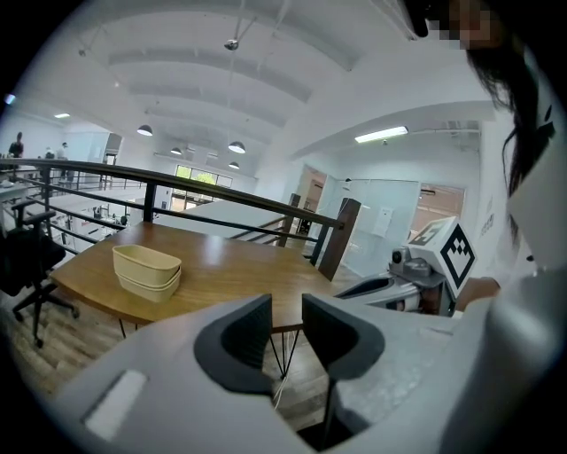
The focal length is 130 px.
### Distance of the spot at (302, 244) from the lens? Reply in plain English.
Close to 3.94 m.

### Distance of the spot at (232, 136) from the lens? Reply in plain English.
Close to 4.24 m.

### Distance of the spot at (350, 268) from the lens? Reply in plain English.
Close to 3.15 m.

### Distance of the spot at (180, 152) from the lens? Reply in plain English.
Close to 4.36 m.

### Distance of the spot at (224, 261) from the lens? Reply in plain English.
Close to 0.51 m.

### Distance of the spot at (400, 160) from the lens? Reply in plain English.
Close to 2.15 m.

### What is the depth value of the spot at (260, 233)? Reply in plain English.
2.49 m, roughly.

